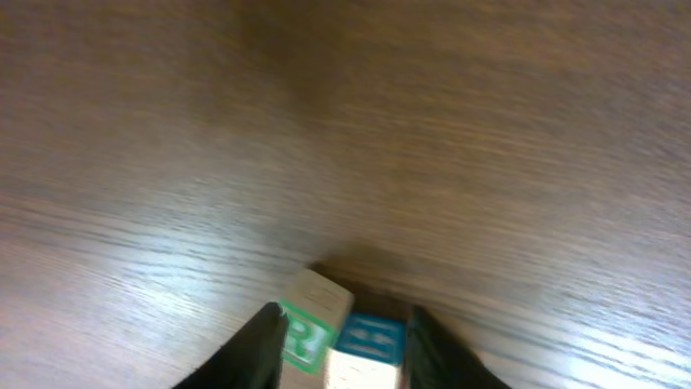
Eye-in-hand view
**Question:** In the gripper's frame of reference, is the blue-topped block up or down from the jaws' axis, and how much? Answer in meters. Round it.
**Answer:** 0.05 m down

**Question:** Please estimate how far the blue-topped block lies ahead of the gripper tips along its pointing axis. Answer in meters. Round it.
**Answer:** 0.05 m

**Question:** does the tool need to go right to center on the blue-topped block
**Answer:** Yes

